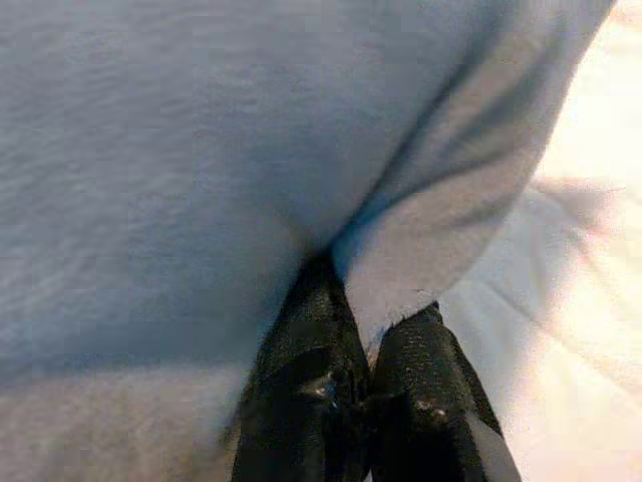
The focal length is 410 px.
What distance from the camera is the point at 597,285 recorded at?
26.6 centimetres

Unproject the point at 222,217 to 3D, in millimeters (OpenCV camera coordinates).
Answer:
(-15, -3, 61)

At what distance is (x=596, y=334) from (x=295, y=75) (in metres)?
0.270

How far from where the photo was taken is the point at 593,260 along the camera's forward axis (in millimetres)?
277

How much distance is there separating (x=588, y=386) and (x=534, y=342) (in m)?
0.035

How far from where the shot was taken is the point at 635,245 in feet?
0.903

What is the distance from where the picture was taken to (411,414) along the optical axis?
0.058 m

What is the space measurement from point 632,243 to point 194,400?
0.315m

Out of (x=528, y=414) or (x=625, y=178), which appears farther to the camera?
(x=625, y=178)

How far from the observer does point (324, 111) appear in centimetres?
6.1

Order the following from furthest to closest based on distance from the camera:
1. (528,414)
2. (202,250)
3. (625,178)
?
(625,178)
(528,414)
(202,250)

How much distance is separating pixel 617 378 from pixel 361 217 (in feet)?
0.795

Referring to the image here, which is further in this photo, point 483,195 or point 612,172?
point 612,172

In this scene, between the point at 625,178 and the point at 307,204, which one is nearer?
the point at 307,204

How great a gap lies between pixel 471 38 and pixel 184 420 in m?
0.078

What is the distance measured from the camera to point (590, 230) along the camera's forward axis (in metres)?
0.292

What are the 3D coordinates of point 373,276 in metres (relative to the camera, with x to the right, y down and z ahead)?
(0.009, 0.006, 0.070)

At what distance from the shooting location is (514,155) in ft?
0.248

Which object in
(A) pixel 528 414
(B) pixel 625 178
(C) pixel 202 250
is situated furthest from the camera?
(B) pixel 625 178

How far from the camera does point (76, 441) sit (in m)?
0.062

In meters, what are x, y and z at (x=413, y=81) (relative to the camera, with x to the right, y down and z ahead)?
(0.015, -0.025, 0.065)

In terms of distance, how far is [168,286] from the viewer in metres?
0.061
